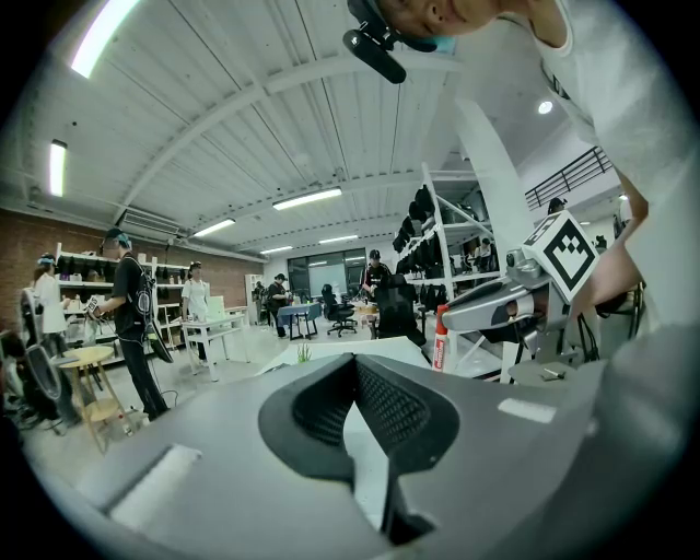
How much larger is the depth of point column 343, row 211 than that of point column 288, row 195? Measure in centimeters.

94 centimeters.

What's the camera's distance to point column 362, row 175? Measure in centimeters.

246 centimeters.

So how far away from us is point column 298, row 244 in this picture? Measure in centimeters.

429 centimeters.

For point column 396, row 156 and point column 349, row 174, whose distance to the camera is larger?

Point column 349, row 174.

